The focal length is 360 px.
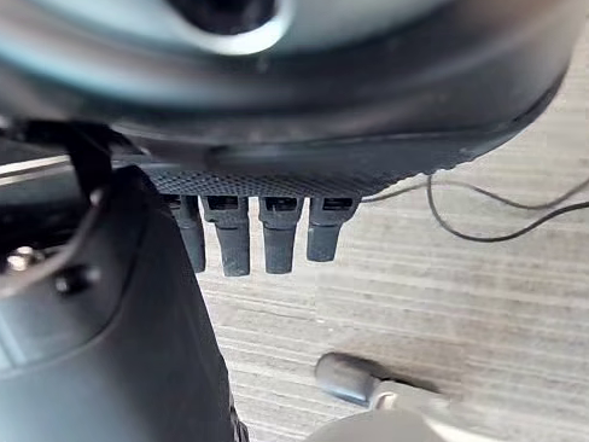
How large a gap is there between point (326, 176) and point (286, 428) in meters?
0.692

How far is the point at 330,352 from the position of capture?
64.6 centimetres

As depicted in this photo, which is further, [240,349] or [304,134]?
[240,349]

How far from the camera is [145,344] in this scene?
0.201ft

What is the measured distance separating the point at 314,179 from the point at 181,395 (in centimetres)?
5.3

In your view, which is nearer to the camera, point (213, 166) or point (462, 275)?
point (213, 166)

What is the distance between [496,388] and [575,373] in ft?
0.364

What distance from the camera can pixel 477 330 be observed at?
59.6 cm

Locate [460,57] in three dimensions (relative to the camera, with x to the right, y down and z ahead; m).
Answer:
(0.026, -0.026, 0.060)

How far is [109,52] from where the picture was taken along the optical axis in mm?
50

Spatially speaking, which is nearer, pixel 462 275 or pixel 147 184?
pixel 147 184

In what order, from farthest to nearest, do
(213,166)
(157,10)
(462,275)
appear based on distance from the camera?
1. (462,275)
2. (213,166)
3. (157,10)

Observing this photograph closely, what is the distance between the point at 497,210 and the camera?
0.610 m

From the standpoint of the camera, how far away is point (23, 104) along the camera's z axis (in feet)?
0.173

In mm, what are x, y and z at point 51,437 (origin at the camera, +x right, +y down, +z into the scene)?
(-42, 37, 61)

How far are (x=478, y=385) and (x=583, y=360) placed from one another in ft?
0.496

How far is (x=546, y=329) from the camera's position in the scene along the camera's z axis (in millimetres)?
576

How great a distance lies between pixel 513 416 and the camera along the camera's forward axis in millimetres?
575

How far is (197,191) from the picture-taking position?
0.087m

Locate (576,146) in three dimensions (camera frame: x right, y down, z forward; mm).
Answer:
(442, -117, 597)

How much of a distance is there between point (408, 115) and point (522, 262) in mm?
626

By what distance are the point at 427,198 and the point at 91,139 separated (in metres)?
0.629

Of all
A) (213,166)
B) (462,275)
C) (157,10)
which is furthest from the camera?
(462,275)
